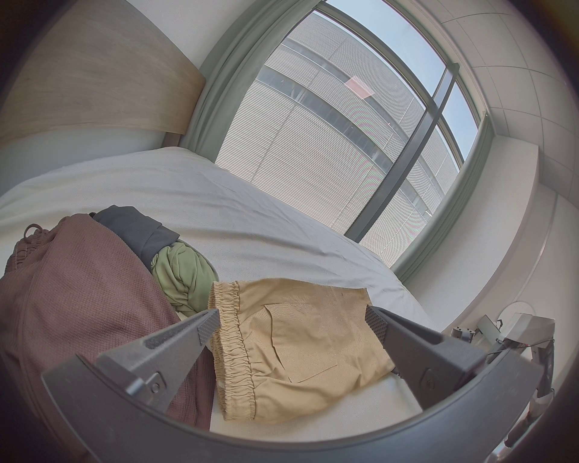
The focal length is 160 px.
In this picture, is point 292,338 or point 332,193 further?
point 332,193

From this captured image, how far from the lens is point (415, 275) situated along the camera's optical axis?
5.220 feet

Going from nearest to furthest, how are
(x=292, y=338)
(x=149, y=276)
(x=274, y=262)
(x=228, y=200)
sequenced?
(x=149, y=276), (x=292, y=338), (x=274, y=262), (x=228, y=200)

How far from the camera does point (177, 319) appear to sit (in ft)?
0.50

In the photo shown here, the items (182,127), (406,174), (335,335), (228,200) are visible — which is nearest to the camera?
(335,335)

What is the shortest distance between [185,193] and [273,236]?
31.5 cm

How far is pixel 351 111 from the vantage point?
1.00m

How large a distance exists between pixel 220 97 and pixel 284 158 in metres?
0.61

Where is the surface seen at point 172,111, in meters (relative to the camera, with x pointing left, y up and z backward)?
(0.616, 0.635, -0.568)

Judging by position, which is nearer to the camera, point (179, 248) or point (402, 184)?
point (179, 248)

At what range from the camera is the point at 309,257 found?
21.51 inches

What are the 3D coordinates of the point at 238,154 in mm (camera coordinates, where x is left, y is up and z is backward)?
(368, 560, -1033)

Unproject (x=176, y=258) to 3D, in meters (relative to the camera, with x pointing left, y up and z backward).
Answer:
(0.160, -0.038, -0.192)

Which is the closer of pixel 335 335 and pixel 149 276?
pixel 149 276

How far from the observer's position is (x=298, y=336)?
0.21 m

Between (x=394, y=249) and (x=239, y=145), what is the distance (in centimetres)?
183.5

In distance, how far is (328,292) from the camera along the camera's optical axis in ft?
1.18

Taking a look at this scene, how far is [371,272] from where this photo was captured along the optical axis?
840 millimetres

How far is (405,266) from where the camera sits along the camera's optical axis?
1516 millimetres

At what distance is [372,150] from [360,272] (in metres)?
1.08

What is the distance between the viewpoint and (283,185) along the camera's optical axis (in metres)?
1.21

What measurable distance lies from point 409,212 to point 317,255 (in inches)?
55.82

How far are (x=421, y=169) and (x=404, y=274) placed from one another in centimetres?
119.6
